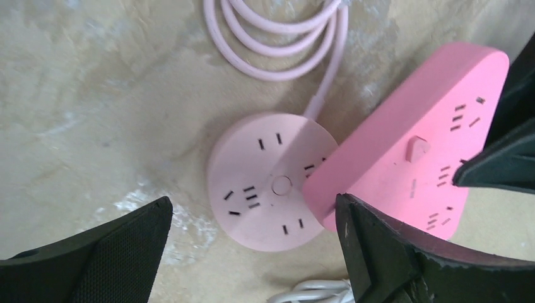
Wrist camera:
**gripper needs to line up with the pink triangular power strip at (411,164) — move left or right?**
right

**left or right: which way does the pink triangular power strip at (411,164) go to reach the round pale pink socket at (265,183)?**
left

